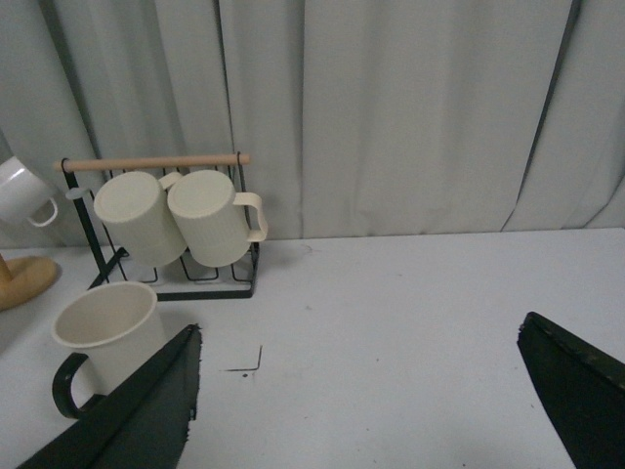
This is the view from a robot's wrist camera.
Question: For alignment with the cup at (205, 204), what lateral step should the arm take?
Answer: 13 cm left.

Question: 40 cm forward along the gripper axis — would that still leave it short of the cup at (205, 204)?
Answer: Nope.

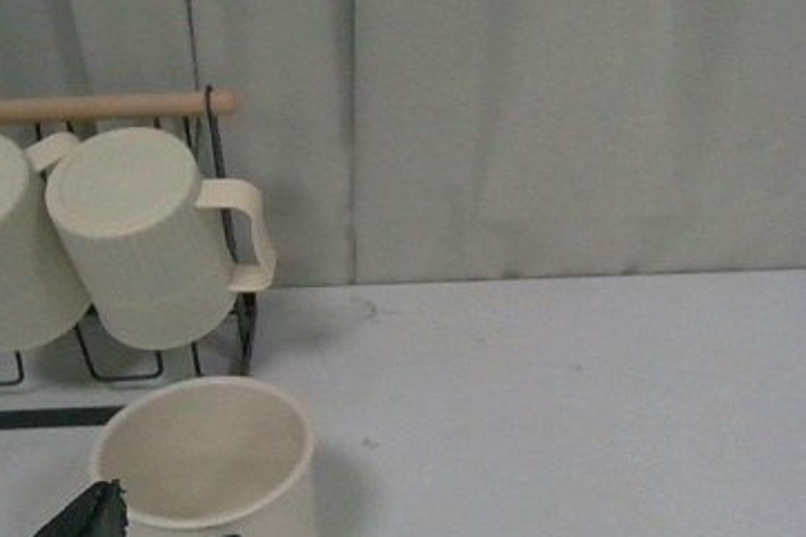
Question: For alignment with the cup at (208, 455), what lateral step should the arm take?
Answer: 9 cm left.

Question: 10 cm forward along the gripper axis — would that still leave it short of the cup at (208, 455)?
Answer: Yep.

